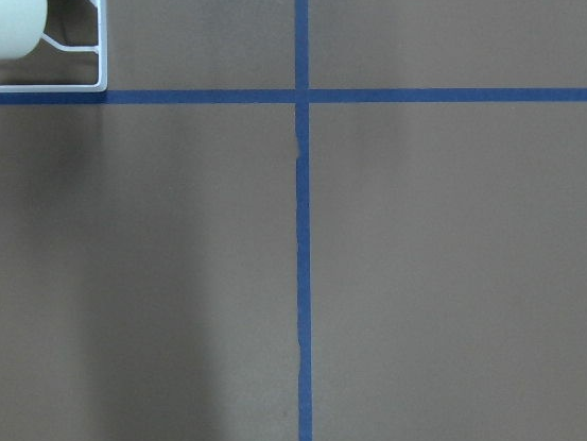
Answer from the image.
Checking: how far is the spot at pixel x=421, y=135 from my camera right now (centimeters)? I'd estimate 36.2 centimeters.
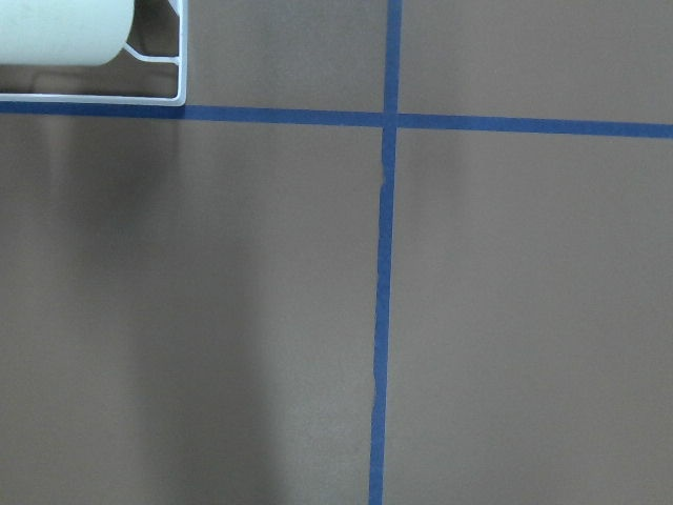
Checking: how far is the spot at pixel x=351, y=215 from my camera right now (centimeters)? I'd estimate 34.0 centimeters.
